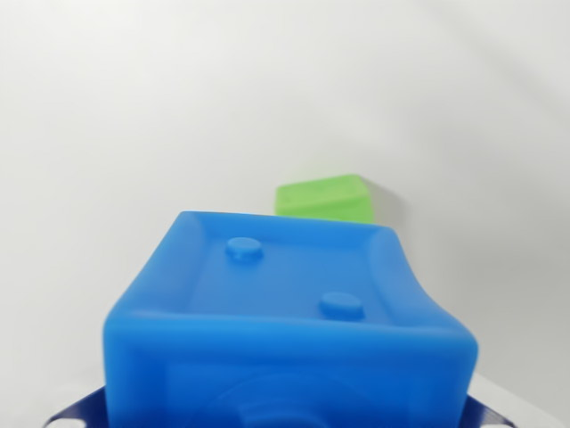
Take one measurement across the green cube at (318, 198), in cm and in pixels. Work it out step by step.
True span ≈ 5.5 cm
Edge pixels: (276, 198), (370, 198)
Apparent span = 370 - 276 = 94 px
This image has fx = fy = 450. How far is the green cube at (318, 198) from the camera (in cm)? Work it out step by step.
Depth = focal length * true span / apparent span = 450 * 5.5 / 94 = 26.3 cm
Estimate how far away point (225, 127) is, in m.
0.285
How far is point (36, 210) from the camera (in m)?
0.298
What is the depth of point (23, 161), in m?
0.289
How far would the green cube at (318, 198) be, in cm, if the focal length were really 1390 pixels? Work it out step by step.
Depth = focal length * true span / apparent span = 1390 * 5.5 / 94 = 81.3 cm
